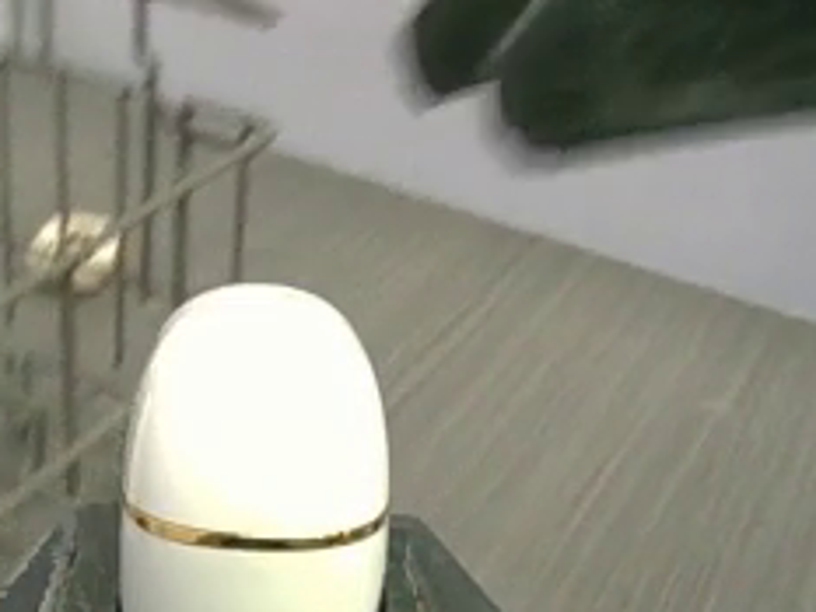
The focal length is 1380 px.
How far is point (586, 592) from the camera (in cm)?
54.3
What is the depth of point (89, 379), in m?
0.634
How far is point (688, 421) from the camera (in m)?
0.659
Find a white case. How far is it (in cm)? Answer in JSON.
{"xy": [250, 442], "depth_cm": 11.1}
